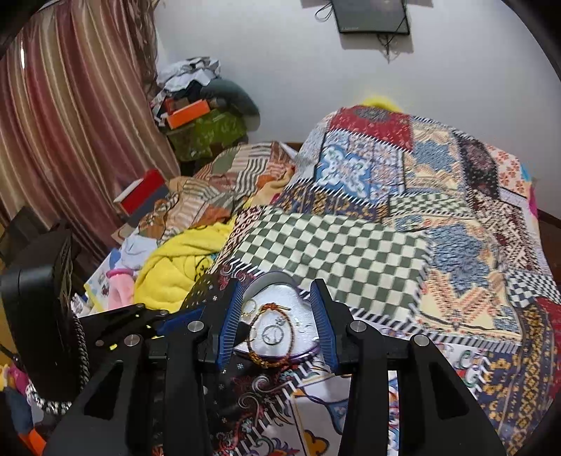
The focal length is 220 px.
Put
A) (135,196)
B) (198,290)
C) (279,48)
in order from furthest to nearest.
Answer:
(279,48) → (135,196) → (198,290)

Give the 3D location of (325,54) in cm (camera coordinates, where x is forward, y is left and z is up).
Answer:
(92.6, -30.4, 104.2)

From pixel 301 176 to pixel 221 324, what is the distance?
0.44 meters

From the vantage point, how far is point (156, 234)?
0.66m

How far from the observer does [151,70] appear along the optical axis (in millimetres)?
1270

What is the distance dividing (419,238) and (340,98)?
1.24 meters

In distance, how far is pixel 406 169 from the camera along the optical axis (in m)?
0.43

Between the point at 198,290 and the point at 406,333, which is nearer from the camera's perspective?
the point at 406,333

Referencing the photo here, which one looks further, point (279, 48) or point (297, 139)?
point (297, 139)

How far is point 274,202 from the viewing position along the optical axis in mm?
515

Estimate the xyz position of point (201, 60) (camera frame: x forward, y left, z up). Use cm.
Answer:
(105.8, 48.5, 115.3)

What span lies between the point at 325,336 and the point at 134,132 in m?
1.79

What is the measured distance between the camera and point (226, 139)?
4.654 feet

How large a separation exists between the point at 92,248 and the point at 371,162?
1818mm

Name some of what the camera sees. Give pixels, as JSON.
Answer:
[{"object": "silver ring", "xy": [272, 333]}, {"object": "gold hoops", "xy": [249, 307]}]

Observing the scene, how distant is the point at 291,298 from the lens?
0.23 m

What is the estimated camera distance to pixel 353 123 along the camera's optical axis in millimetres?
506
